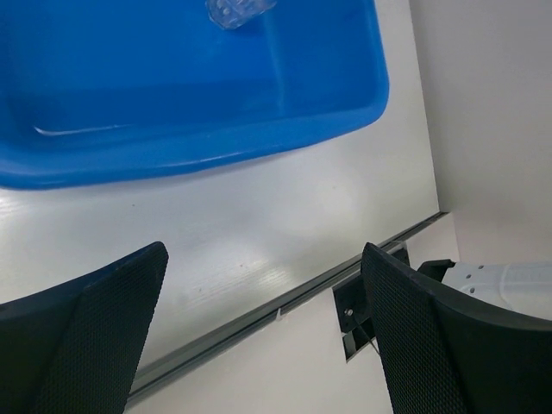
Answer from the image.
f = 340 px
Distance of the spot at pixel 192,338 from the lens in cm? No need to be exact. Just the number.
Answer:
38
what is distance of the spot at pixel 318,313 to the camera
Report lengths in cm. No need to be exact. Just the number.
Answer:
49
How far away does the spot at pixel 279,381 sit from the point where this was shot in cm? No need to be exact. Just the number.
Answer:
45
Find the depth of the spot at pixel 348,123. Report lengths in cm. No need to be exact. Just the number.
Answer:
32
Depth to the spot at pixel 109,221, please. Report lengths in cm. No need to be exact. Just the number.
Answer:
33
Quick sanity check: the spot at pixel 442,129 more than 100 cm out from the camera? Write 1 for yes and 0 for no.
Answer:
0
